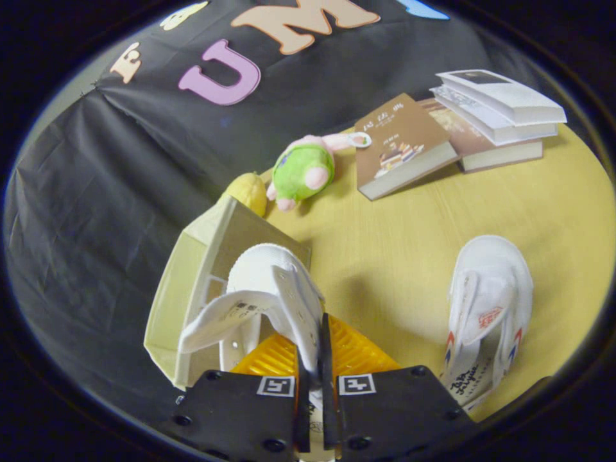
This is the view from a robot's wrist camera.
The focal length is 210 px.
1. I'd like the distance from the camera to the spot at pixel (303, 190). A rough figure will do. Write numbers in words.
Fifteen inches
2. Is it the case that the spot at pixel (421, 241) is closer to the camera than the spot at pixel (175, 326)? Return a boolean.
True
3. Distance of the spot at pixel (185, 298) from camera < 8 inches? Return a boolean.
False
